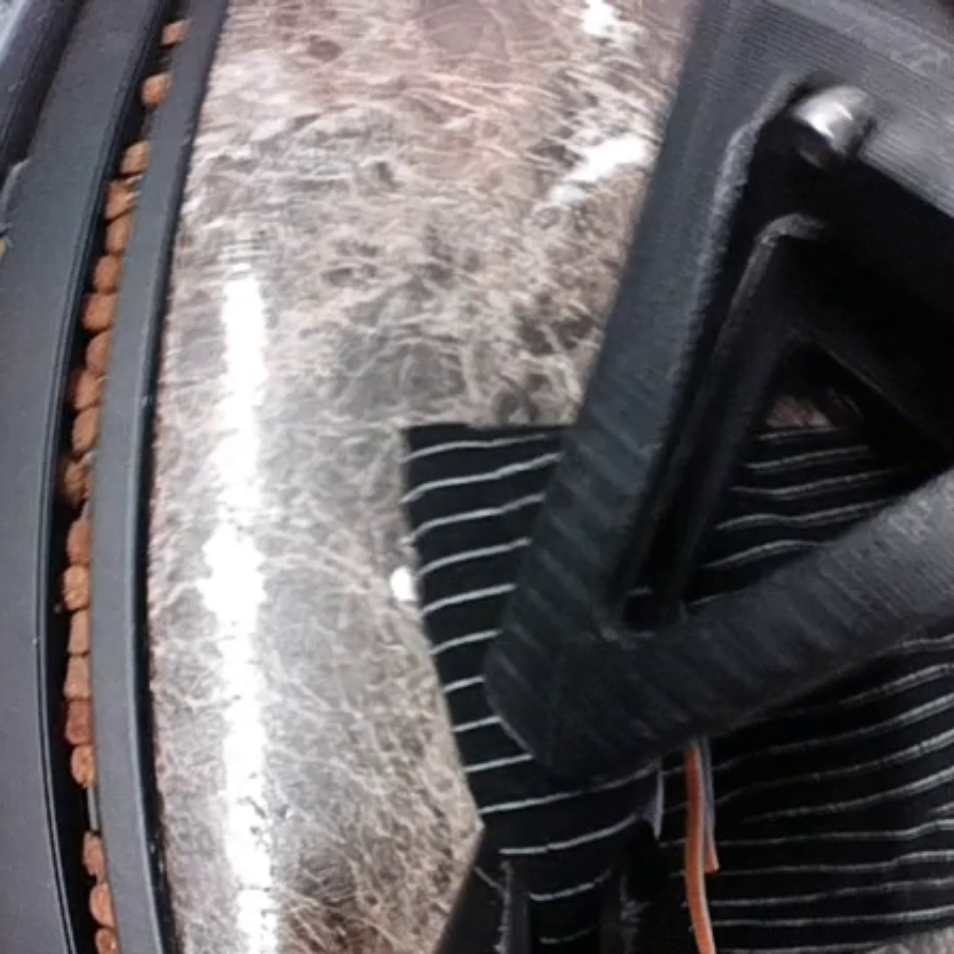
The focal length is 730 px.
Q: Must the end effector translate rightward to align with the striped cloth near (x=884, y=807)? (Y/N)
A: Y
